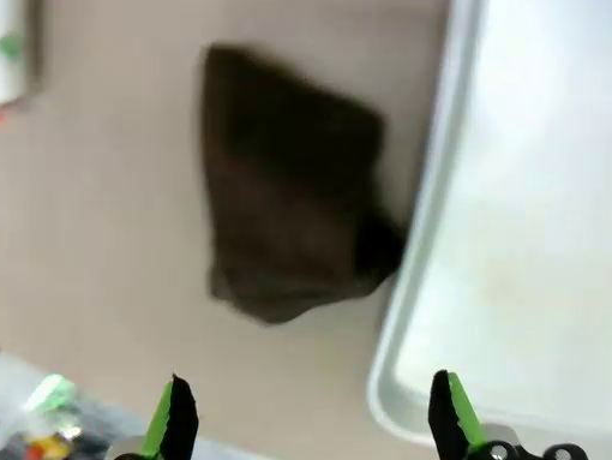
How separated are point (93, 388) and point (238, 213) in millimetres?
315

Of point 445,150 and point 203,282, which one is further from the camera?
point 203,282

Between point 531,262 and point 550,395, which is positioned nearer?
point 531,262

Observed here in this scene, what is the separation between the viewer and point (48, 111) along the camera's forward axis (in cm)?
28.3

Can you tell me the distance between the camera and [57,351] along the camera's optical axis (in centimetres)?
39.7

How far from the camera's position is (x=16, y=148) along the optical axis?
305 mm

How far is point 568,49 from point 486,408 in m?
0.246

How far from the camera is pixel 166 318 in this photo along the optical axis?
1.092 ft

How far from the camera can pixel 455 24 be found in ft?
0.599

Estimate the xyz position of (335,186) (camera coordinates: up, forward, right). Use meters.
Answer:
(0.020, 0.206, 0.014)

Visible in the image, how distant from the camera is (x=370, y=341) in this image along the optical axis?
11.50 inches

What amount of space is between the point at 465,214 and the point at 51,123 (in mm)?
296

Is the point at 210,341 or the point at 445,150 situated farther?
the point at 210,341

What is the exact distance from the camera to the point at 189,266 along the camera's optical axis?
30.5cm

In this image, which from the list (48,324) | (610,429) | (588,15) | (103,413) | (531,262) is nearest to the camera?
(588,15)

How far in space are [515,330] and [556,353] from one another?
0.039 m

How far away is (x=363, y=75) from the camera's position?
0.228 meters

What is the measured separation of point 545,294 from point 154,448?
9.52 inches

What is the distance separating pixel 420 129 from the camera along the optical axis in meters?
0.231

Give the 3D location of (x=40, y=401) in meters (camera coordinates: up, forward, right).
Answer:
(-0.272, 0.579, -0.430)

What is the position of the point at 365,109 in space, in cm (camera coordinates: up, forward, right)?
(6.6, 23.4, 3.3)

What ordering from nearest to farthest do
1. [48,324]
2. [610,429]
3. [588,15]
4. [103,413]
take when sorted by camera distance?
[588,15]
[610,429]
[48,324]
[103,413]

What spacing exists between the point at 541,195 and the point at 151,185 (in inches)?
9.73
